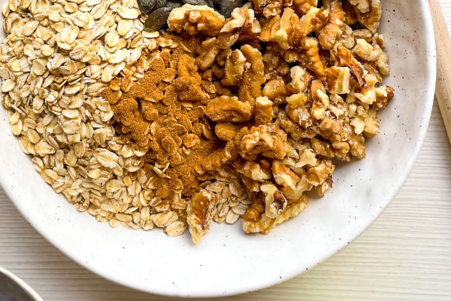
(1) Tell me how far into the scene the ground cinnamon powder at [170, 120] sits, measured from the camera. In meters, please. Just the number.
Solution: 0.313
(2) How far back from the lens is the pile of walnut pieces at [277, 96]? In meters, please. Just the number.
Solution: 0.316
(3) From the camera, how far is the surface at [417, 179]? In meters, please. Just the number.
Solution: 0.347
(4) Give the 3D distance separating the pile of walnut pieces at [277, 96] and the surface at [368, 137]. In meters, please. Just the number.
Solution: 0.045
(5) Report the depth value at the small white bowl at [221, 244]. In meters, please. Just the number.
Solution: 0.328
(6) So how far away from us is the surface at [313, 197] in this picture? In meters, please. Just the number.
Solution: 0.327
